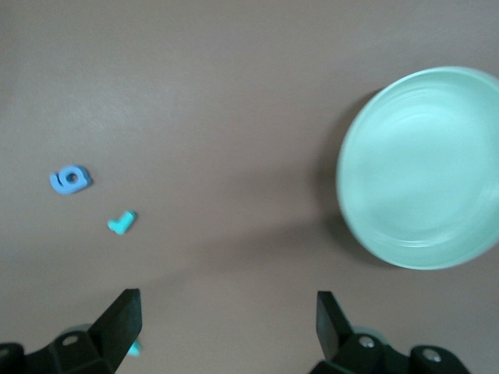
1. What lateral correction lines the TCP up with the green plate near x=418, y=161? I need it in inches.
Best guess: 7 inches to the right.
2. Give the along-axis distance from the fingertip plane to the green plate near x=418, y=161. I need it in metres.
Still 0.15 metres.
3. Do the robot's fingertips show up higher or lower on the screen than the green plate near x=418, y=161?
The robot's fingertips are lower in the photo.
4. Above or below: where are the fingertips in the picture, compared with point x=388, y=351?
In the picture, the fingertips are above point x=388, y=351.
